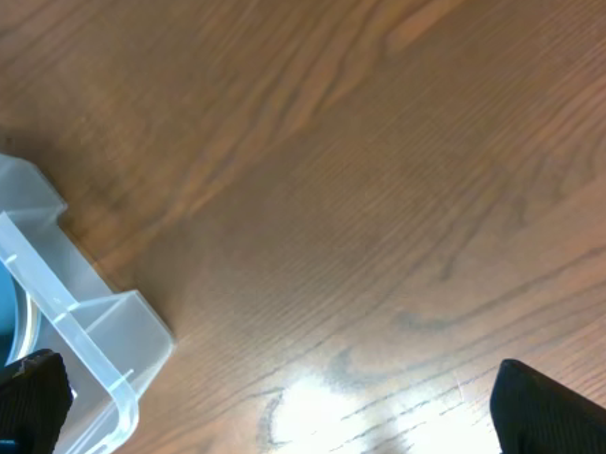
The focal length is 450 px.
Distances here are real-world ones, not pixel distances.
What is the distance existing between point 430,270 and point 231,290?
17.4cm

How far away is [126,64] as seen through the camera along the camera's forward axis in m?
0.39

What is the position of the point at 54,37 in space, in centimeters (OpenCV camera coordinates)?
(-23.1, -17.6, 39.6)

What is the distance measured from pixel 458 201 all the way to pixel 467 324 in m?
0.10

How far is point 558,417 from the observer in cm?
7.3

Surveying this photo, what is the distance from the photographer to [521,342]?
38.0 cm

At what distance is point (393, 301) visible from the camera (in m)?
0.39

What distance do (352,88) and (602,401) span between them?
33.2 cm

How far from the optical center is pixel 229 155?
0.39m

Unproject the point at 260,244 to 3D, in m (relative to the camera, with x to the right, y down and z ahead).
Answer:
(-0.038, 0.015, 0.394)

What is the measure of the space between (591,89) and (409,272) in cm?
20.1

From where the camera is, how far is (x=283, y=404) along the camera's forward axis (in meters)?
0.40

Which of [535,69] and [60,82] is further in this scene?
[60,82]

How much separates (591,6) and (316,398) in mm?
391

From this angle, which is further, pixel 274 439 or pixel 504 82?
pixel 274 439

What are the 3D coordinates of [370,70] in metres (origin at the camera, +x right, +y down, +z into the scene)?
(0.055, -0.131, 0.375)

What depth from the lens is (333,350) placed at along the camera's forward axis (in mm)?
395

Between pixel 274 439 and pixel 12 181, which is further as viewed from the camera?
pixel 274 439

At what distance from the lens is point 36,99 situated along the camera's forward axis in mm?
402

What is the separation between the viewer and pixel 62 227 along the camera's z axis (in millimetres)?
409

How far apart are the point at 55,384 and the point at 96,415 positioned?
37.7cm
